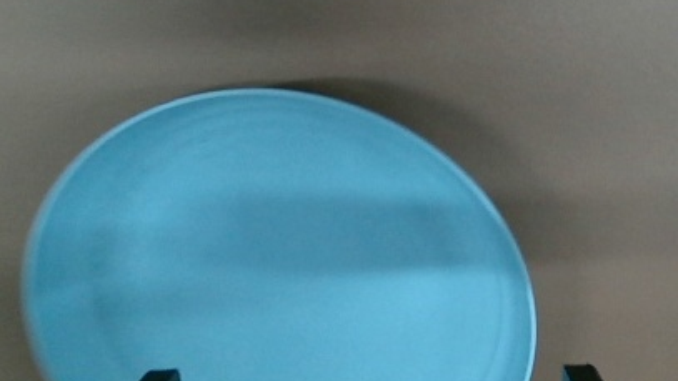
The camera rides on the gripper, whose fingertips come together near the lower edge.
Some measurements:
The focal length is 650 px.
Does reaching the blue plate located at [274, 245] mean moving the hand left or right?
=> Left.
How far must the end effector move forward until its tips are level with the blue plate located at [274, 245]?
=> 0.101 meters.
